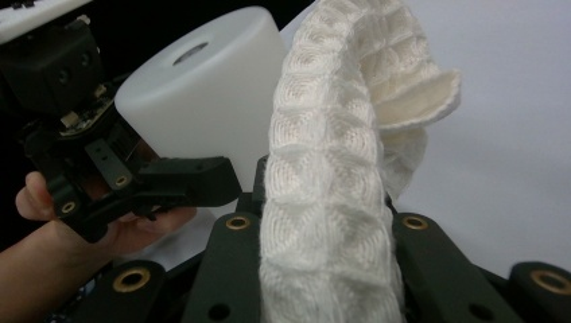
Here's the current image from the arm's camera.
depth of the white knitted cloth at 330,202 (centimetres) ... 6.1
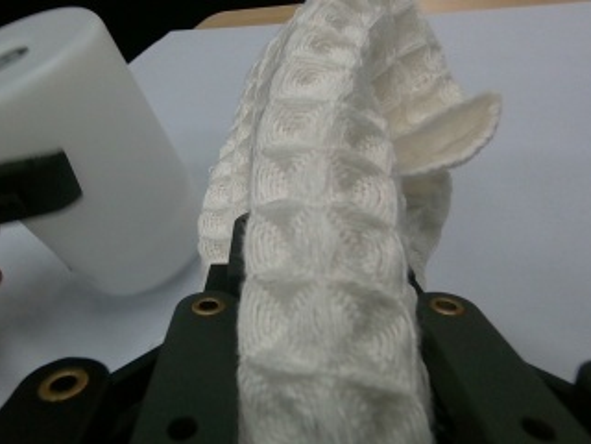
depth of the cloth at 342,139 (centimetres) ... 7.5
